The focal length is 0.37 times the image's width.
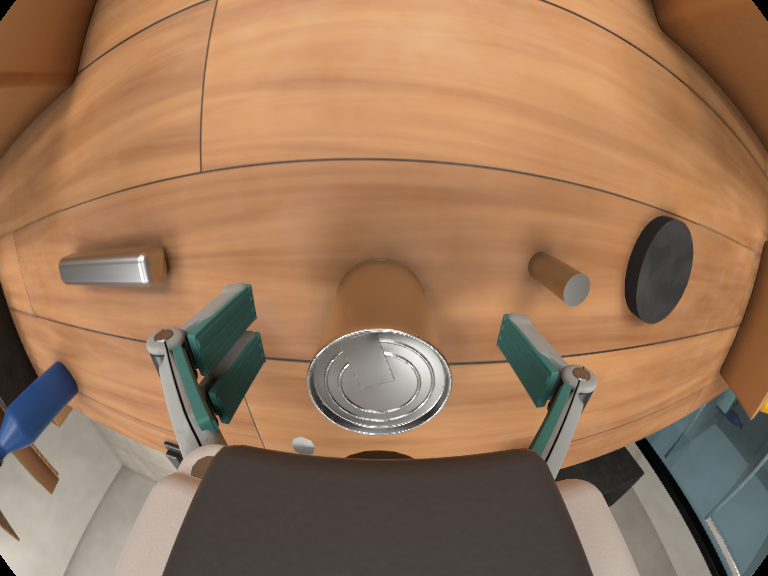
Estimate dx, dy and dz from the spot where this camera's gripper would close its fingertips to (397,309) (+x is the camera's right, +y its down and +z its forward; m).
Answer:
(0.008, -0.011, -0.020)

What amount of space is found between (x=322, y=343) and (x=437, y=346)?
0.044 meters

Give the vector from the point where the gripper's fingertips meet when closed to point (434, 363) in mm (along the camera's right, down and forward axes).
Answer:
(22, 9, -27)

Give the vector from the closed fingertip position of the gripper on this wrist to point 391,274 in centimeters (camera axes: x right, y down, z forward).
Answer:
(0.6, -2.7, 1.7)

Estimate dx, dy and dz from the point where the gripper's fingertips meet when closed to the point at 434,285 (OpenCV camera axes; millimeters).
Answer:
(35, -21, 48)

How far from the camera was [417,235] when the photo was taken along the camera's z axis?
0.167 m

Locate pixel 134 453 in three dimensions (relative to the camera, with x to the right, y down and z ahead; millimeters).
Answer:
(-2522, 1673, 1685)

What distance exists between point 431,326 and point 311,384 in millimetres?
55

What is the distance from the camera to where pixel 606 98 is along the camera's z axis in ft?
0.410

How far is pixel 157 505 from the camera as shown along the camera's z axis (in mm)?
24

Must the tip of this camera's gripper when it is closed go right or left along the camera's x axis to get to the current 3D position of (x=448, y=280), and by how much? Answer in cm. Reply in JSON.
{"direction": "right", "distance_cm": 4.4}

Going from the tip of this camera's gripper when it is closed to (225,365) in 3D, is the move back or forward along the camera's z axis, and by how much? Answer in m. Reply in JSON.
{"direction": "back", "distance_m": 0.028}

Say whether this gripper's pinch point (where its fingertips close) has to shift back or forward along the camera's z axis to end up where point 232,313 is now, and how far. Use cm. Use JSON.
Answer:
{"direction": "back", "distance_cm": 2.8}

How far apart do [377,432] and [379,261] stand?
0.096 m

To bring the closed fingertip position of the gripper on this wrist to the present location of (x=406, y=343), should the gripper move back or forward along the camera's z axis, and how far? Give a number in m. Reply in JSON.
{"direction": "back", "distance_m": 0.031}

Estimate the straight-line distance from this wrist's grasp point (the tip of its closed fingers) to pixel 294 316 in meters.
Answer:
0.082

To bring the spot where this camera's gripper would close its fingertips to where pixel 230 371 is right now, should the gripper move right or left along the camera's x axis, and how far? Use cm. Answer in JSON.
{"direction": "left", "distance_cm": 6.1}

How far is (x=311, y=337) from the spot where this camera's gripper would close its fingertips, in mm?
81

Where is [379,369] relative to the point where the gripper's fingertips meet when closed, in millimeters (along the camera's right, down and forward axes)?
(1, 11, -29)

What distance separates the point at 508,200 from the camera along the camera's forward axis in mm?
158
